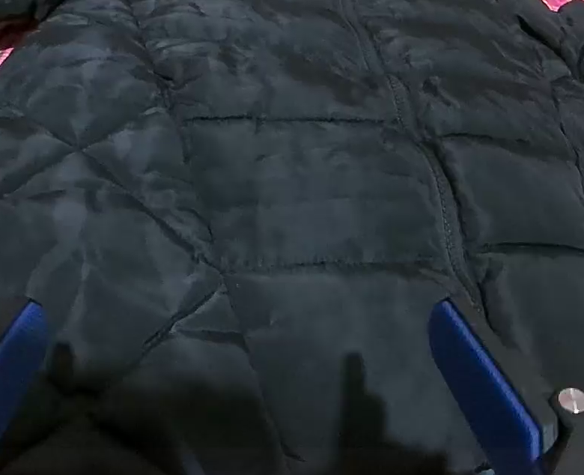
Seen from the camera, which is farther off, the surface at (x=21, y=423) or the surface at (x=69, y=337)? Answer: surface at (x=69, y=337)
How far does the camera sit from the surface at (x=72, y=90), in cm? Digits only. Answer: 21.6
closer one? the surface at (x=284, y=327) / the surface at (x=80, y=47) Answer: surface at (x=284, y=327)
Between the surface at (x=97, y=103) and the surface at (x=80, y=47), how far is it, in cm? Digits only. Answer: 5.0
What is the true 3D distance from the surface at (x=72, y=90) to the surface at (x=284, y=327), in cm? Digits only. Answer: 16.3
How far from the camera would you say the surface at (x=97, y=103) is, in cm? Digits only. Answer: 21.7
